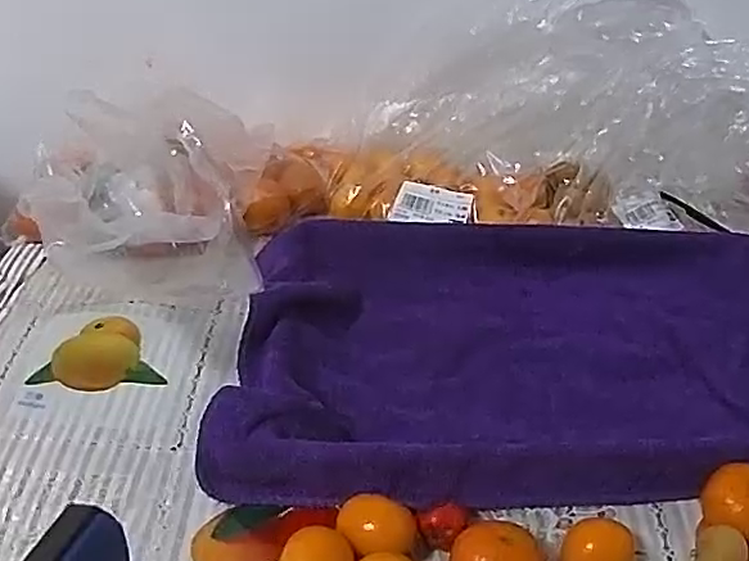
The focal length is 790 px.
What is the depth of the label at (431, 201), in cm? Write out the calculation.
Real size ≈ 5.7 cm
Edges: (395, 199), (471, 205)
Apparent size = sqrt((471 - 395)^2 + (205 - 199)^2) = 76 px
Distance = focal length * real size / apparent size = 790 * 5.7 / 76 = 59.2 cm
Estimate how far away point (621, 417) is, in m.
0.43
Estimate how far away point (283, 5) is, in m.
0.59
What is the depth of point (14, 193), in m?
0.66
